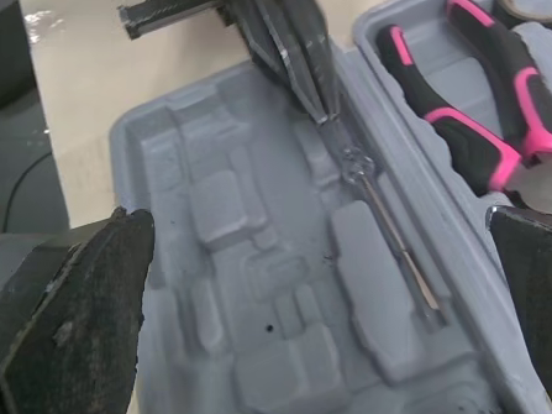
Does the gap between the lens and the point at (267, 193) exceed 0.5 meters? Return JSON.
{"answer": false}

Check which of the point at (478, 56) and the point at (420, 198) is farther from the camera. Return JSON.
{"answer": "point at (478, 56)"}

Compute the depth of the point at (251, 318) in camera coordinates. (in metres) Return JSON.
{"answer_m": 0.184}

Please tell me the depth of the point at (163, 344) as seen from the camera. (in metres) Return JSON.
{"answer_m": 0.185}

Please tell me the depth of the point at (452, 244) as seen from the camera. (in metres) Return JSON.
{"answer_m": 0.170}

What's the range from the camera to the point at (456, 53)? (in metres) Return JSON.
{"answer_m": 0.223}

How far does the point at (251, 318) sit from the point at (478, 56)? (in metres) Return JSON.
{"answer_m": 0.155}

